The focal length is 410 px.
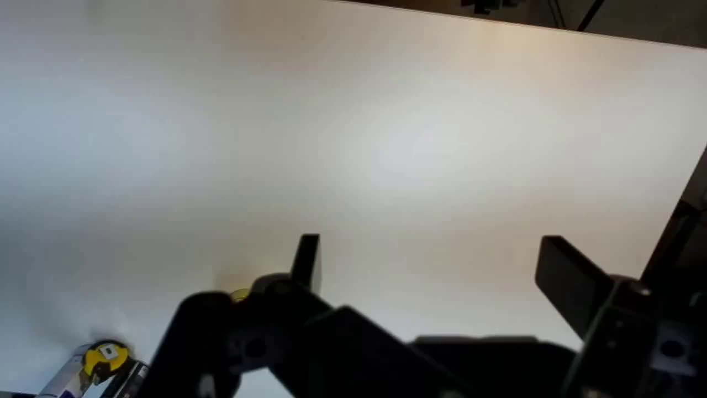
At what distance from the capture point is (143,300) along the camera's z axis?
72.3 centimetres

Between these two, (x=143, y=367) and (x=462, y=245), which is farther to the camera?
(x=143, y=367)

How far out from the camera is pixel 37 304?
730 millimetres

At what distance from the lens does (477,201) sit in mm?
629

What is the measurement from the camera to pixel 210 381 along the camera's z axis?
86 mm

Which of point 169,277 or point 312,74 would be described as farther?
point 169,277

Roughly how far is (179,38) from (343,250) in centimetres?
38.8

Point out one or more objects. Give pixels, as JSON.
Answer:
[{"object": "cup", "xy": [240, 294]}]

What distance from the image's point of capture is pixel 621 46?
1.736ft

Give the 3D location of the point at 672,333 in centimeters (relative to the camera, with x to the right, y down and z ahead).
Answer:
(8.7, 3.7, 11.2)

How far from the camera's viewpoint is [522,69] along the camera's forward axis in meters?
0.542

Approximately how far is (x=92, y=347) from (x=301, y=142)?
1.881 feet

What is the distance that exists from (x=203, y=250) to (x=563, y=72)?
23.80 inches

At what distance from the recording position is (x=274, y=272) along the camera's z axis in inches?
27.29

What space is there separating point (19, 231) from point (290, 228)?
1.461 feet

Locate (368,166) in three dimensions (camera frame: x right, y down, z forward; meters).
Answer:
(0.019, -0.052, 0.606)

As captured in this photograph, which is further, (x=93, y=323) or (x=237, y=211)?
(x=93, y=323)

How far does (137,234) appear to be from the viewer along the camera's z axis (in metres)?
0.664
